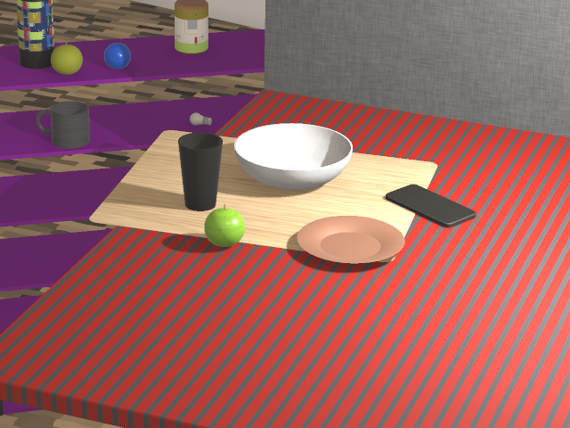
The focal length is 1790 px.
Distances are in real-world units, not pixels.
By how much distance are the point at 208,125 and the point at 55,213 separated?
391 mm

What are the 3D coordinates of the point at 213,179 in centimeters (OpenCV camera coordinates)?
(-11.4, -5.5, 285.3)

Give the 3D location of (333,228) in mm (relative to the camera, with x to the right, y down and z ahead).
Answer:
(76, 23, 2806)

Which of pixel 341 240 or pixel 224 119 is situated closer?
pixel 341 240

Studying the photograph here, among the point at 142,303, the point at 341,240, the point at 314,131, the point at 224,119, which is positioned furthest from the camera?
the point at 224,119

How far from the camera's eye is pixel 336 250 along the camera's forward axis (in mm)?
2748

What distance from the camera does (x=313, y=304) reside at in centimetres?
259.8

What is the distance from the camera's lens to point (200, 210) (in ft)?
9.424

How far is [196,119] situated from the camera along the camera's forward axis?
13.005 ft

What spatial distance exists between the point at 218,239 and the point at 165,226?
127mm

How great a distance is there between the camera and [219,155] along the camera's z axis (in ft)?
9.327

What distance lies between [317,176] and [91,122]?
1.197 meters

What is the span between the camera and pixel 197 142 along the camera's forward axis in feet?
9.453

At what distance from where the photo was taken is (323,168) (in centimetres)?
289.1

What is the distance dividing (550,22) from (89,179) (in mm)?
1334

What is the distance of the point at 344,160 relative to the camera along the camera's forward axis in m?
2.920

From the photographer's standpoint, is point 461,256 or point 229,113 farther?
point 229,113

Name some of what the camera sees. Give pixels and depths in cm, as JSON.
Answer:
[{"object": "bowl", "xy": [293, 153], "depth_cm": 304.9}, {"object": "cup", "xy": [200, 169], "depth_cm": 283.4}]
